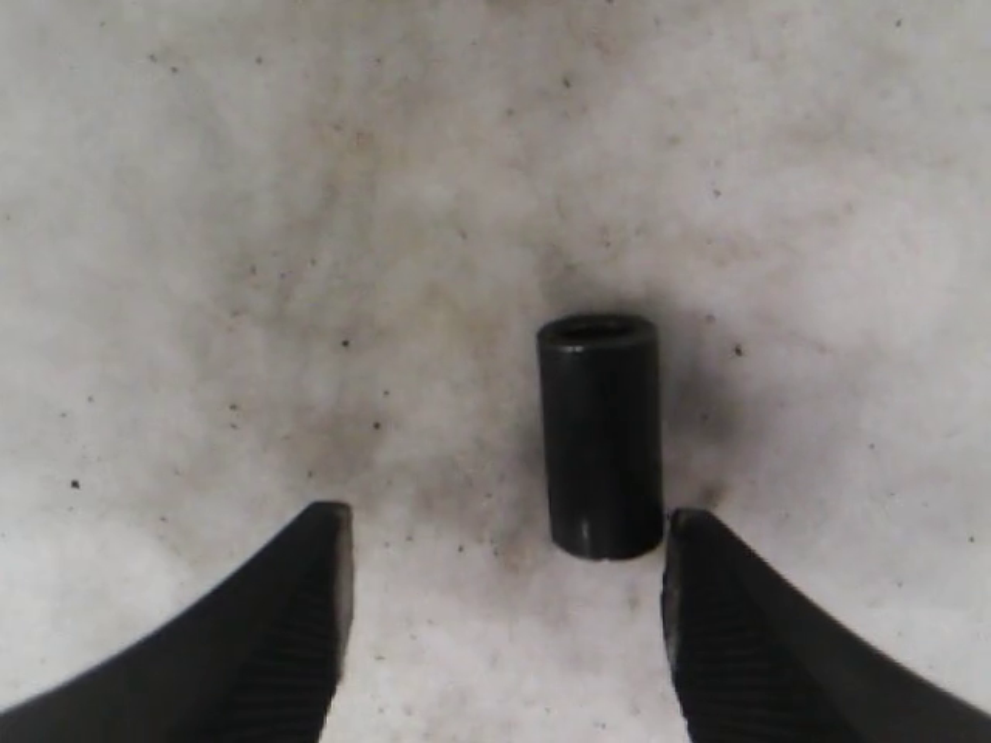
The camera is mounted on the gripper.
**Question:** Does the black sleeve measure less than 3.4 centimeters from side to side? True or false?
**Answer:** True.

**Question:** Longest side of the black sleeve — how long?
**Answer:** 3.7 centimeters, roughly.

